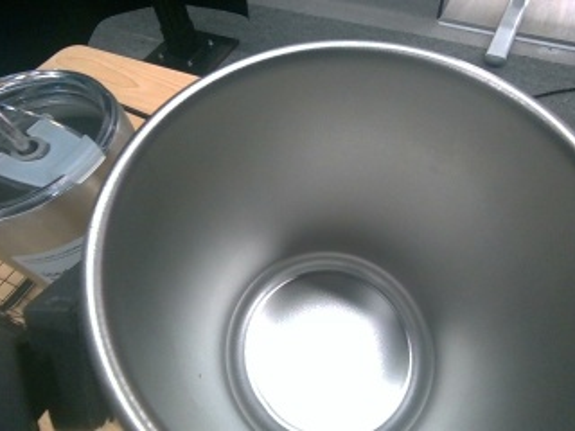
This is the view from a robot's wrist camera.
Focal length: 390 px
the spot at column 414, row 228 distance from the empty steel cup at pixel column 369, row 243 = 18 millimetres
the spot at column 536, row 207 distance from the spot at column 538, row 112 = 20 millimetres
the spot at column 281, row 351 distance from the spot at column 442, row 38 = 1651 millimetres
